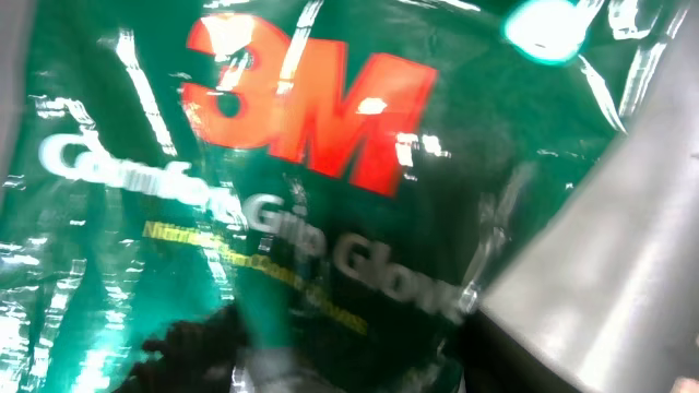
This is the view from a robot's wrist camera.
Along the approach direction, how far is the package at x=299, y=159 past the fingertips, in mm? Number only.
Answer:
40
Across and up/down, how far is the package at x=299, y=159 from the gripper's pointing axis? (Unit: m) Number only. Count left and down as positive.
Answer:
(0.016, -0.032)
